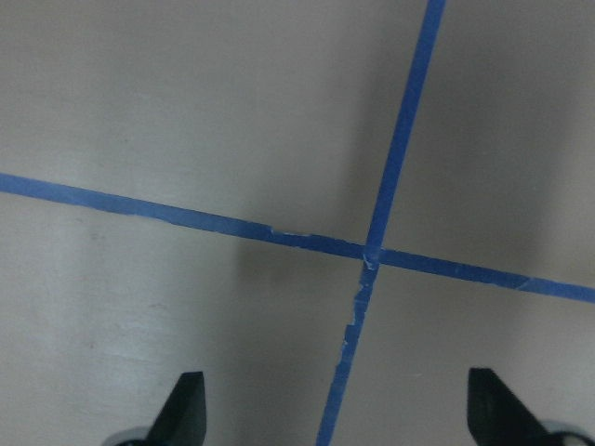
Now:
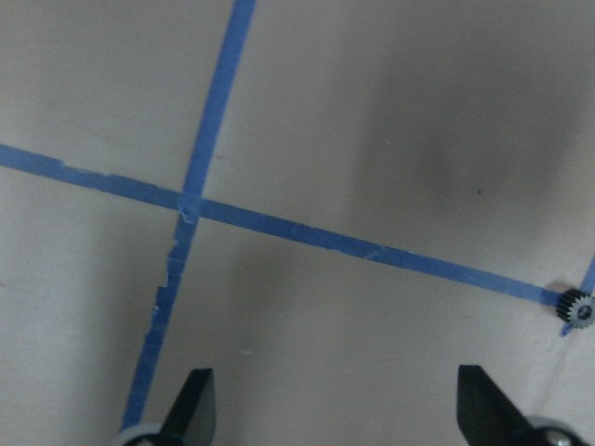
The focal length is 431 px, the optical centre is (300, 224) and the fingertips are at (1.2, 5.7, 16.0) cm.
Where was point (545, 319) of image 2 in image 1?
out of view
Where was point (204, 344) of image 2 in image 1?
[384, 371]
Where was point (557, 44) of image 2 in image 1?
out of view
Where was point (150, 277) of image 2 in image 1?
[340, 317]
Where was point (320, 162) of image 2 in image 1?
[477, 210]
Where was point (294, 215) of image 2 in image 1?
[456, 256]
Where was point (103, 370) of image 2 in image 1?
[301, 397]
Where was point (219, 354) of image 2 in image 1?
[396, 378]
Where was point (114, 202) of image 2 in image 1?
[312, 256]
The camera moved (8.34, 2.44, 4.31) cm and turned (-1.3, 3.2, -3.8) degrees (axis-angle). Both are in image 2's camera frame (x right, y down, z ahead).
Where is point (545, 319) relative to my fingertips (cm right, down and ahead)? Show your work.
Same point in image 1: out of view, so can't triangulate
Depth by eye ≈ 26.6 cm
Right of the camera = (x − centre x) × depth / focal length = (545 − 300) × 26.6 / 431 = 15.1 cm
Down from the camera = (y − centre y) × depth / focal length = (319 − 224) × 26.6 / 431 = 5.9 cm
Offset = (right, down, depth) − fingertips = (15.1, 5.9, 26.6) − (1.2, 5.7, 16.0) = (13.9, 0.2, 10.6) cm
Would closing now pinch that exact spot? no
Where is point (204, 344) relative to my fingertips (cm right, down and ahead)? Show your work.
Same point in image 1: (384, 371)
Lens distortion: small
Without the rotation = (384, 371) rotated by (1.3, -3.2, 3.8) degrees = (349, 363)
Disparity in x = 349 − 204 = 145 px
Pixels from centre = 349 − 300 = 49 px
Depth = (focal length × move right − pixels from centre × move ahead) / disparity = (431 × 8.34 − 49 × 4.31) / 145 = (3594.54 − 211.19) / 145 = 3383.35 / 145 = 23.3 cm
Right of the camera = (x − centre x) × depth / focal length = (204 − 300) × 23.3 / 431 = -5.2 cm
Down from the camera = (y − centre y) × depth / focal length = (344 − 224) × 23.3 / 431 = 6.5 cm
Offset = (right, down, depth) − fingertips = (-5.2, 6.5, 23.3) − (1.2, 5.7, 16.0) = (-6.4, 0.8, 7.3) cm
Would closing now pinch that exact spot? no
